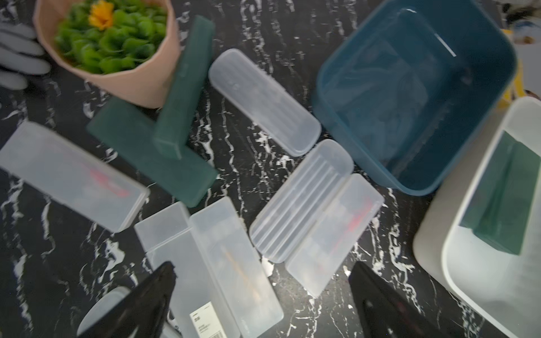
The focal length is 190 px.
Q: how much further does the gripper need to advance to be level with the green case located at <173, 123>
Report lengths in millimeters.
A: about 165 millimeters
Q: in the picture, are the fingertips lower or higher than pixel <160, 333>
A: higher
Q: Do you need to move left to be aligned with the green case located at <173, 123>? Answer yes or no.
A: yes
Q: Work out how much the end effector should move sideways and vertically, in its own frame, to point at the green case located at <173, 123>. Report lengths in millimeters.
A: 110 millimeters to the left, 25 millimeters up
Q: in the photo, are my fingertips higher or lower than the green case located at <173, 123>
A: lower
